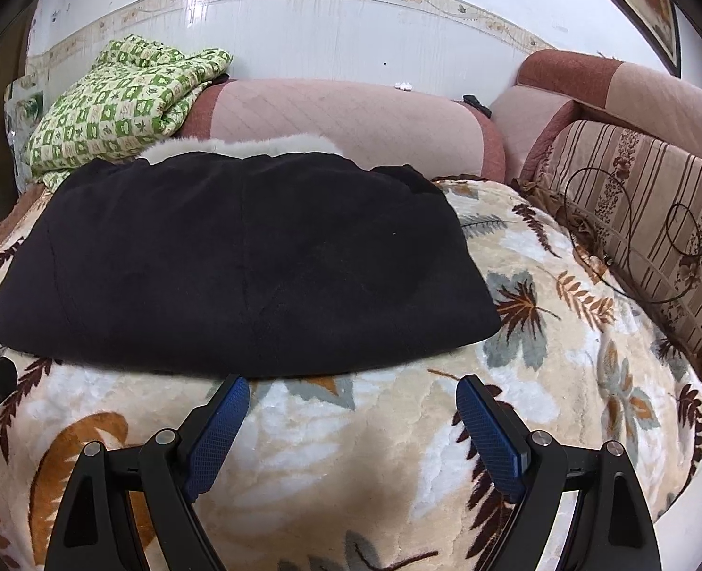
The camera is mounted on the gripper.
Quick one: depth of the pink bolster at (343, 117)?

roughly 53.4cm

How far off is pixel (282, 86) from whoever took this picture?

roughly 52.7cm

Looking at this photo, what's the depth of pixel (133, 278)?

roughly 14.3cm

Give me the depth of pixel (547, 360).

roughly 22.4cm

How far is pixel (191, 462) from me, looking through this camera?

roughly 5.9cm

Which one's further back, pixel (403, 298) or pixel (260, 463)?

pixel (403, 298)

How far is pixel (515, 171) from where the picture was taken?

roughly 64.6cm

